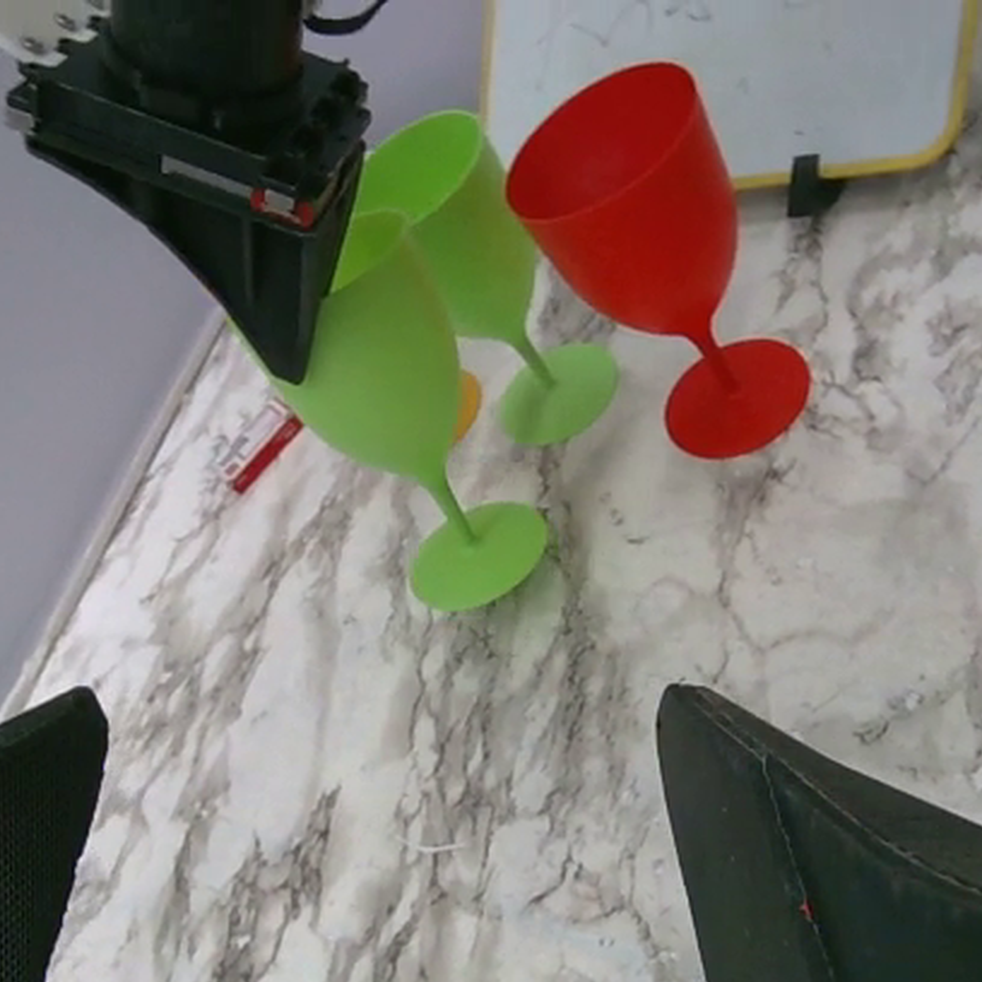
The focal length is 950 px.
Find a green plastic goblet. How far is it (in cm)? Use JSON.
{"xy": [497, 265], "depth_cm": 44.4}
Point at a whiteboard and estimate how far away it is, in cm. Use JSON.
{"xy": [855, 83], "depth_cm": 47.7}
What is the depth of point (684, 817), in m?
0.137
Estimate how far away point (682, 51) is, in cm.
53.5
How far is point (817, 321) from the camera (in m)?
0.477
